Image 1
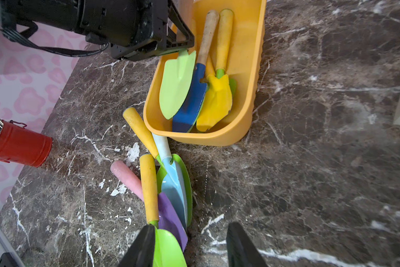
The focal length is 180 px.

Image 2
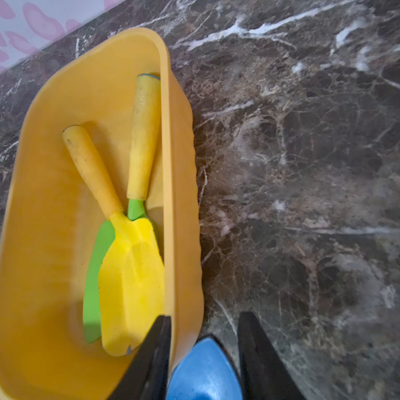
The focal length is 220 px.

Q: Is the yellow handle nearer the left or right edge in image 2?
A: left
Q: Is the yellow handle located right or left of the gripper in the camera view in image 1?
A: left
